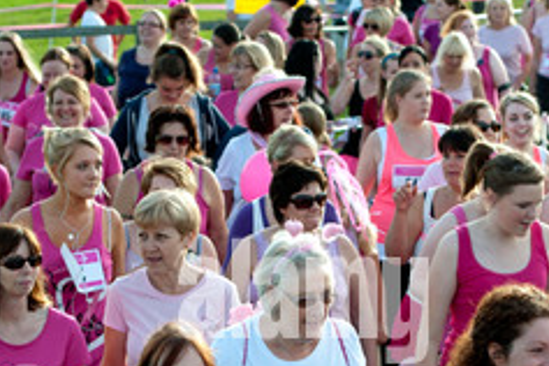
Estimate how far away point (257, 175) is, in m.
7.715
